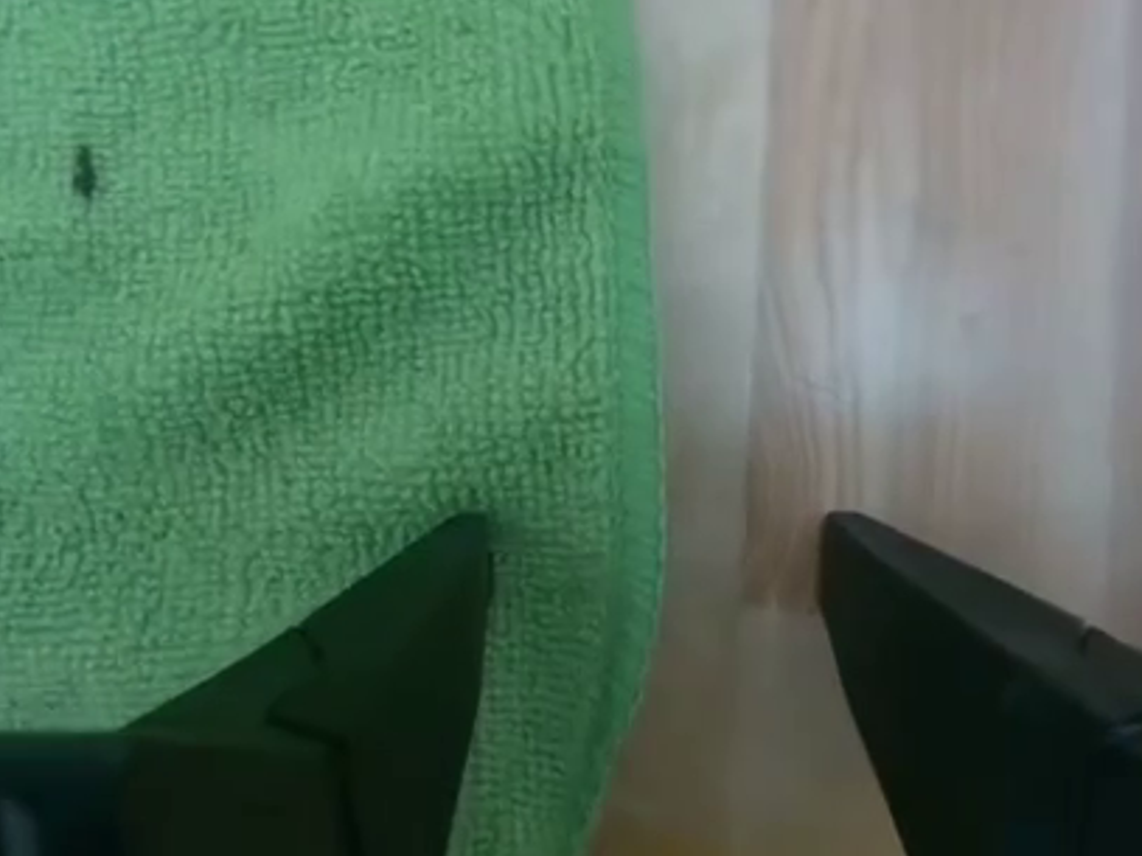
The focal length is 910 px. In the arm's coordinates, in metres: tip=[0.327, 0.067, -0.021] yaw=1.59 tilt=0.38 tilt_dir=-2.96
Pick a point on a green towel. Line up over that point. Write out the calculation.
Green towel: pixel (158, 225)
Spot straight below the gripper: (661, 541)
Gap right in the picture ~ -0.059 m
Gap up in the picture ~ 0.038 m
Picture right, in the arm's axes = (cos(yaw), sin(yaw)) = (cos(1.59), sin(1.59)) = (-0.019, 1.000)
Picture up, in the arm's axes = (-sin(yaw), cos(yaw)) = (-1.000, -0.019)
Move = gap right * picture right + gap up * picture up = -0.059 * (-0.019, 1.000) + 0.038 * (-1.000, -0.019) = (-0.037, -0.060) m
Goal = tip + move = (0.327, 0.067) + (-0.037, -0.060) = (0.290, 0.007) m
Distance to move = sqrt((-0.037)**2 + (-0.060)**2) = 0.070 m
Already lined up (within 0.02 m)? 0.070 >= 0.02, so no
